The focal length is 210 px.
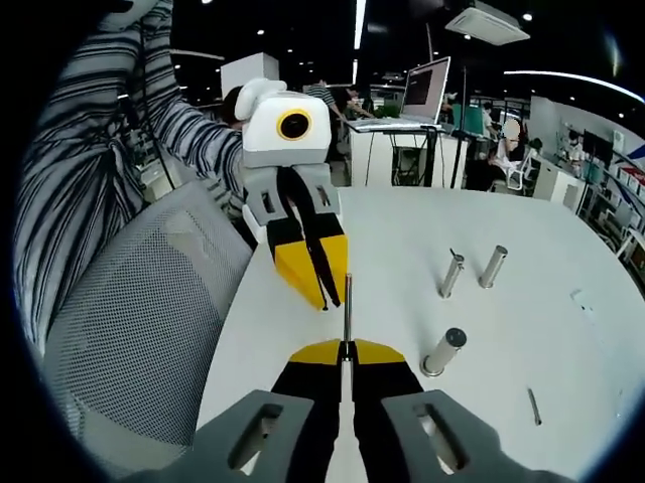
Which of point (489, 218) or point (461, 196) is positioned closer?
point (489, 218)

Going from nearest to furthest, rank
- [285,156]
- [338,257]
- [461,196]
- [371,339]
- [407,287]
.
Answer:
[338,257], [285,156], [371,339], [407,287], [461,196]

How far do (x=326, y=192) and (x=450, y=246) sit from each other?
0.265 metres

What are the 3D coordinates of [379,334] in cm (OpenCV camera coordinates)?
(4.7, 9.7, 21.5)

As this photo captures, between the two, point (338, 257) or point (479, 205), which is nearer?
point (338, 257)

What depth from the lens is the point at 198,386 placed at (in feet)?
0.556

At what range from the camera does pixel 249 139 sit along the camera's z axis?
14.2 centimetres

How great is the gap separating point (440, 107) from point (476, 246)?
434mm

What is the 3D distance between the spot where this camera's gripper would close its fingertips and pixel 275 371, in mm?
108

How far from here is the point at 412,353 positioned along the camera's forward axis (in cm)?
19.2

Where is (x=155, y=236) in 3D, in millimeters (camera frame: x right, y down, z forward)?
(-226, -11, 195)

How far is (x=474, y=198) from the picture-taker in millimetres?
500

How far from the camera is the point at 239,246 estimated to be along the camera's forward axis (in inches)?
12.79

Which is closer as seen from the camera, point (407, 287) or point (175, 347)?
point (175, 347)

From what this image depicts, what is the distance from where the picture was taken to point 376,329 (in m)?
0.221

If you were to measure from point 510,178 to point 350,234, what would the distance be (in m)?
2.429

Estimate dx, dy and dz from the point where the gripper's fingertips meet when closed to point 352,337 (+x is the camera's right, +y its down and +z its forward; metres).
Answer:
(0.013, 0.037, 0.089)

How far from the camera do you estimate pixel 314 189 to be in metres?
0.174

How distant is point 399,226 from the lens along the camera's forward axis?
0.388 m

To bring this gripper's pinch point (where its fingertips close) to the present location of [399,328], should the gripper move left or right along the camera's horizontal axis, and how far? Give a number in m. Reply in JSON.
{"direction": "right", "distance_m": 0.067}

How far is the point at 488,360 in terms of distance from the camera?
165mm

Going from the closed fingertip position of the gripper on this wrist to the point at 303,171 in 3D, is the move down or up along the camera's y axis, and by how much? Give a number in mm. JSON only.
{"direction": "up", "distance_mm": 128}

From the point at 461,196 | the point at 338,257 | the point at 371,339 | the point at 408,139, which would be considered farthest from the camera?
the point at 408,139

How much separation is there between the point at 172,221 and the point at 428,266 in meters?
0.371

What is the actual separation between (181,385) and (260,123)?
27.9 centimetres

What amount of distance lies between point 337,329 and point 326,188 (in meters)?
0.149

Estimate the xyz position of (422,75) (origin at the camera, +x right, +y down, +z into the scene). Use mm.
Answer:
(311, -612, 535)
